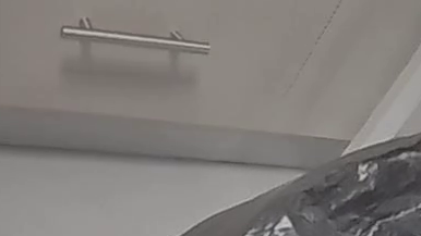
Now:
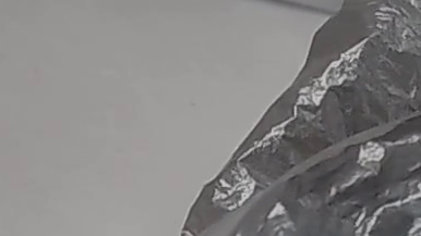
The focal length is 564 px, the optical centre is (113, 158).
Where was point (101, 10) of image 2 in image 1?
[74, 198]
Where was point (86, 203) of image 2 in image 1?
out of view
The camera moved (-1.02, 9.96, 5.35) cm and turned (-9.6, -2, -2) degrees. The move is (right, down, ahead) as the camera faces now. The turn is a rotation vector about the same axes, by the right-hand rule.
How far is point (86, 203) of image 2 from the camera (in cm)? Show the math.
Same point in image 1: out of view, so can't triangulate
Depth by eye ≈ 45.5 cm
